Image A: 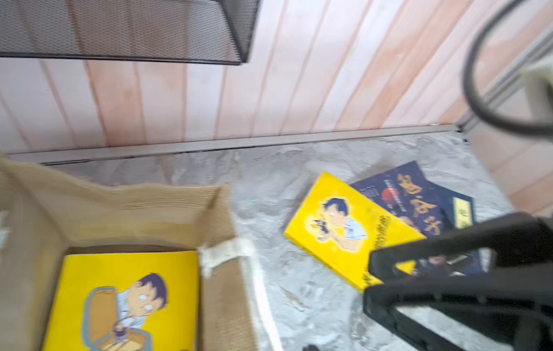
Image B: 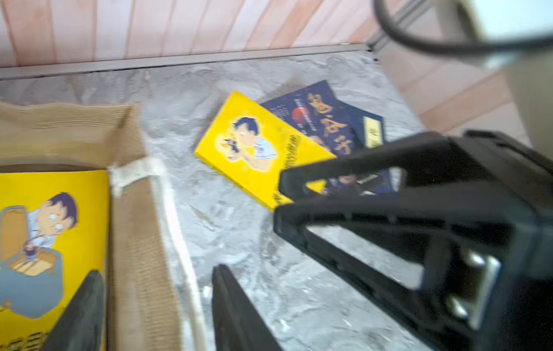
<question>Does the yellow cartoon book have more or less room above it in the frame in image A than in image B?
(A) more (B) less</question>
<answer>(A) more</answer>
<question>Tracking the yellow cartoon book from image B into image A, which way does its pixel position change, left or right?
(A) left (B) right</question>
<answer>(B) right</answer>
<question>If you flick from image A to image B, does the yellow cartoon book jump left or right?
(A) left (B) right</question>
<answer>(A) left</answer>
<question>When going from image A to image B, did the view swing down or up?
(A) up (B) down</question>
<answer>(B) down</answer>
